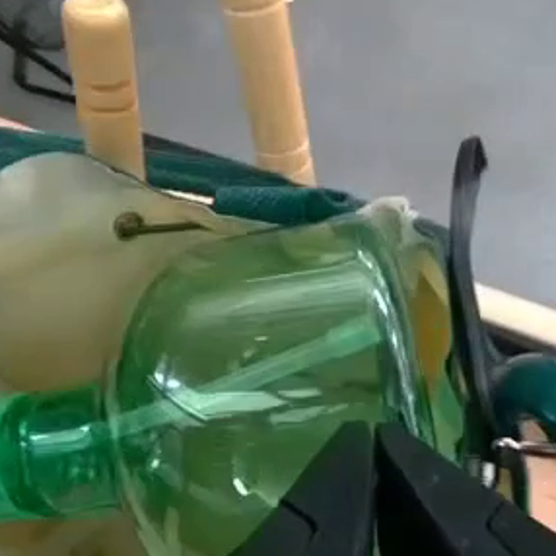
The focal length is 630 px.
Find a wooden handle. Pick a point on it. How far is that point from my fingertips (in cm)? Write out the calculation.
Where the fingertips would meet: at (383, 444), depth ≈ 10.9 cm
Wooden handle: at (117, 105), depth ≈ 17.4 cm
Forward = object depth - fingertip depth = 17.4 - 10.9 = 6.5 cm
Right of the fingertips ≈ -6.7 cm
Down from the fingertips ≈ -8.2 cm
Total distance = √(forward² + right² + down²) = √(6.5² + (-6.7)² + (-8.2)²) = 12.4 cm
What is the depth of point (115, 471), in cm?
14.4
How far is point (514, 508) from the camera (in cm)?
7.2
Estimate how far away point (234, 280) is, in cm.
14.9
